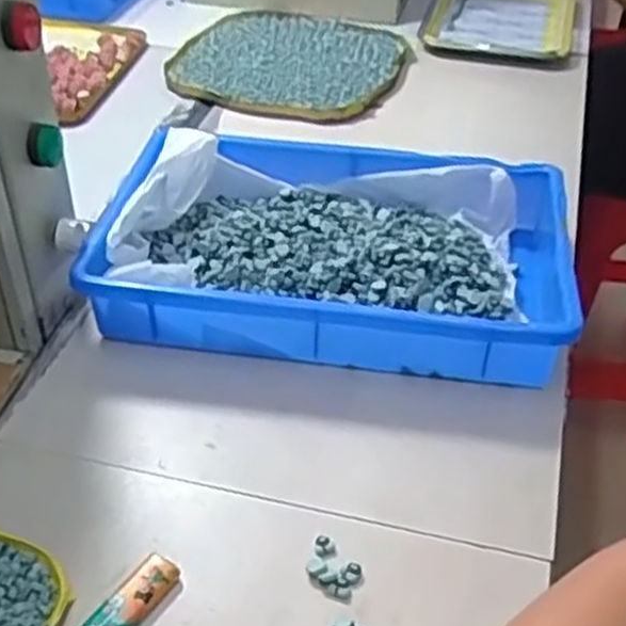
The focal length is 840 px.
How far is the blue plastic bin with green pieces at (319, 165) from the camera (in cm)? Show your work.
Edges: (75, 260), (580, 309)
Physical size ≈ 40.9 cm
Apparent size = √((580 − 75)² + (309 − 260)²) = 507 px
Depth = focal length × physical size / apparent size = 840 × 40.9 / 507 = 67.8 cm
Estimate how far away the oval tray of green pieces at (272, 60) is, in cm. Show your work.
Edges: (176, 52), (398, 85)
Physical size ≈ 26.5 cm
Apparent size = √((398 − 176)² + (85 − 52)²) = 224 px
Depth = focal length × physical size / apparent size = 840 × 26.5 / 224 = 99.4 cm
